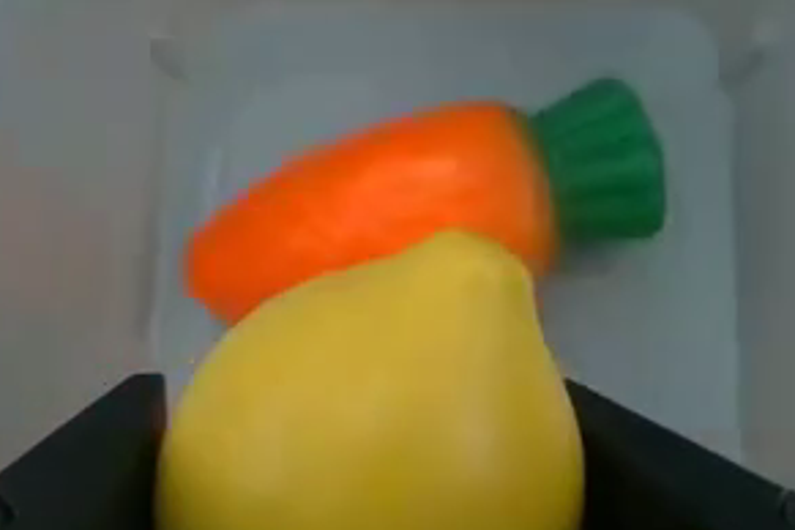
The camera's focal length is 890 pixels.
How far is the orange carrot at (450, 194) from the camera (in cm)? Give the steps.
Actual size ~ 8.7 cm
Opposite edges: (189, 237), (661, 161)
Size in pixels = sqrt((661 - 189)**2 + (237 - 161)**2) = 478 px
Depth = focal length * actual size / size in pixels = 890 * 8.7 / 478 = 16.2 cm
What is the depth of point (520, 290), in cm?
8.6
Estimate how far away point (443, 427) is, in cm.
7.7
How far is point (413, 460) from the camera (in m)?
0.076
